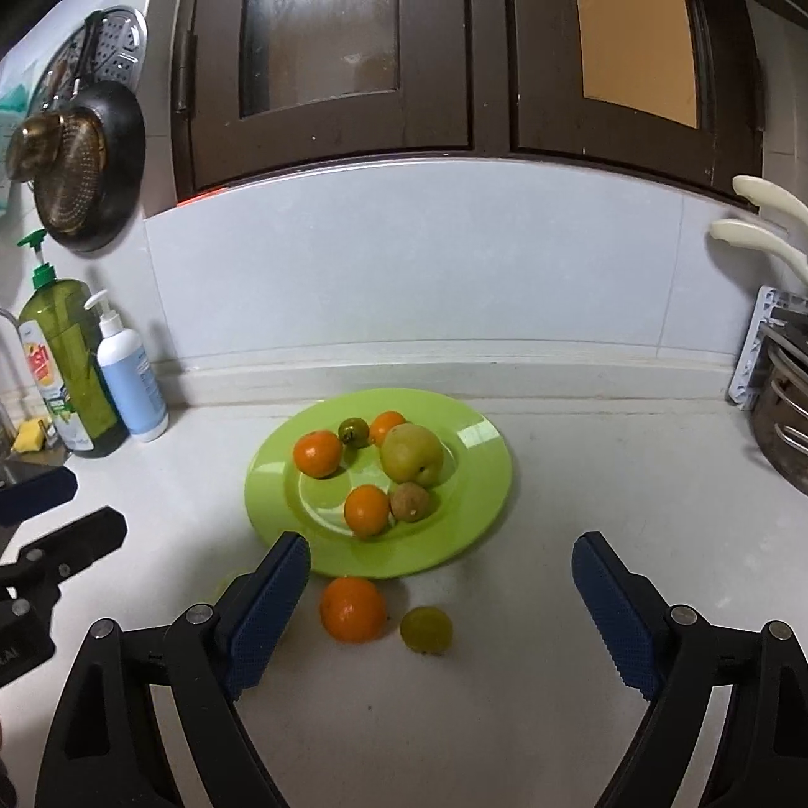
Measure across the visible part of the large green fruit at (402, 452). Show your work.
Real span: about 4.9 cm
Edges: (379, 449), (443, 459)
Span in pixels = sqrt((443 - 379)^2 + (459 - 449)^2) = 65 px
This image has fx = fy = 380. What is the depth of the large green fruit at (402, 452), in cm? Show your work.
Distance = focal length * real span / span in pixels = 380 * 4.9 / 65 = 28.6 cm
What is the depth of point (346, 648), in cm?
20.2
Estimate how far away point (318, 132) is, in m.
0.314
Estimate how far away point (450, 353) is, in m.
0.403
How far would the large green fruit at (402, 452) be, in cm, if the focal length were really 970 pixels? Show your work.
Distance = focal length * real span / span in pixels = 970 * 4.9 / 65 = 73.1 cm
